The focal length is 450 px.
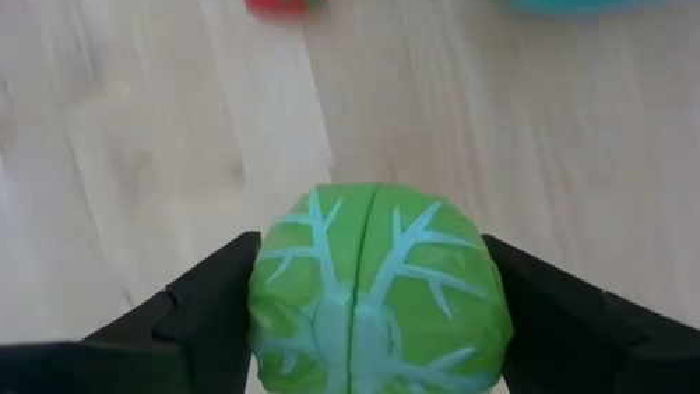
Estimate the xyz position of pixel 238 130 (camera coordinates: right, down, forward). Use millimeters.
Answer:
(-56, -33, 221)

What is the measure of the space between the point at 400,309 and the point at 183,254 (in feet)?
0.616

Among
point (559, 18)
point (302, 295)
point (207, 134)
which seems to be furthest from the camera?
point (207, 134)

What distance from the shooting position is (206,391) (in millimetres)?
66

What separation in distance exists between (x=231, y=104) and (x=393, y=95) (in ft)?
0.260

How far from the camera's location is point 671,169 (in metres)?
0.197

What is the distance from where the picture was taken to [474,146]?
0.207 meters

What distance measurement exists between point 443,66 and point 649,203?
10.8 centimetres

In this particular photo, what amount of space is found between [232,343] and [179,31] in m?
0.188

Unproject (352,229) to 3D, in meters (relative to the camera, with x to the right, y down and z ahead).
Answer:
(0.000, 0.006, 0.083)

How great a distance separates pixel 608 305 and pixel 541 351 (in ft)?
0.046

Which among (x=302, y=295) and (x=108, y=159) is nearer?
(x=302, y=295)

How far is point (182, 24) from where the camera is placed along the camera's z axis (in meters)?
0.217

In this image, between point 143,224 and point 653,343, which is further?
point 143,224

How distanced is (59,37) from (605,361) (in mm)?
270

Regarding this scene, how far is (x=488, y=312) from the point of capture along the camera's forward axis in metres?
0.078

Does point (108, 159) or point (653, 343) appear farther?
point (108, 159)

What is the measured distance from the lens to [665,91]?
192 millimetres

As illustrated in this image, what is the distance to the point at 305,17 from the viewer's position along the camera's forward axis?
0.681 feet

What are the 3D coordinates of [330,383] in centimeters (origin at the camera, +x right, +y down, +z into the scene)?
(-0.3, 3.2, 7.8)

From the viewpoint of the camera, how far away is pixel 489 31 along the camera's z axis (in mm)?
198

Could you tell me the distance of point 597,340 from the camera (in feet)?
0.213

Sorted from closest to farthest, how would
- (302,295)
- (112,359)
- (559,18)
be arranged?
(112,359) → (302,295) → (559,18)
